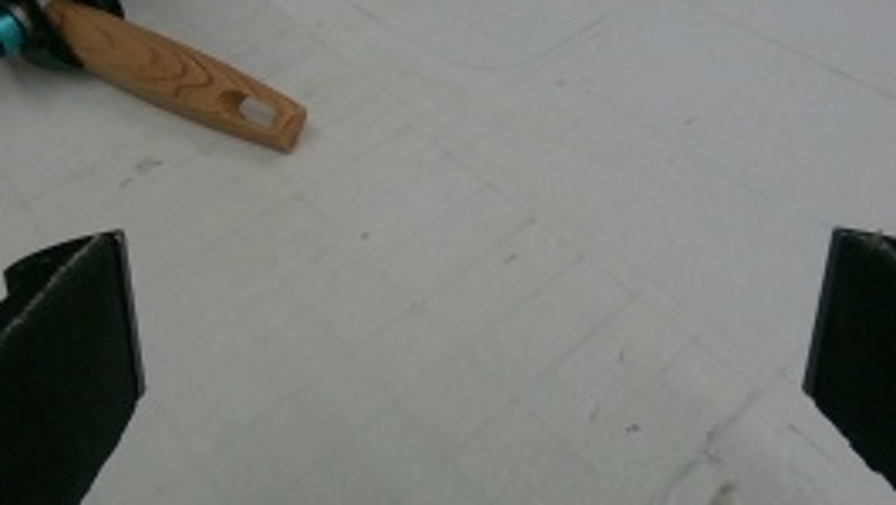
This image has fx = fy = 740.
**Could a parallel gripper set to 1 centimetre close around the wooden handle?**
No.

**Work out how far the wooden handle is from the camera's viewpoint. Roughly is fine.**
Roughly 26 centimetres.

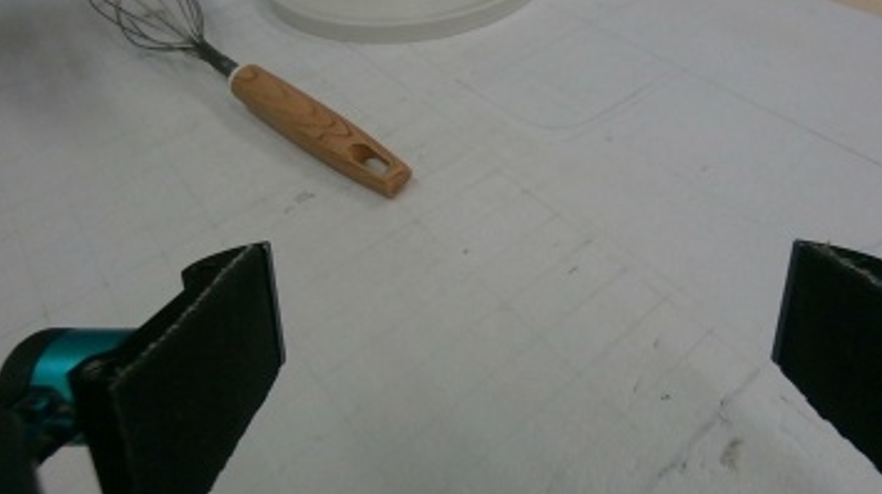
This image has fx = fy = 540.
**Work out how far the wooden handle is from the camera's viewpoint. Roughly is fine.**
Roughly 27 centimetres.

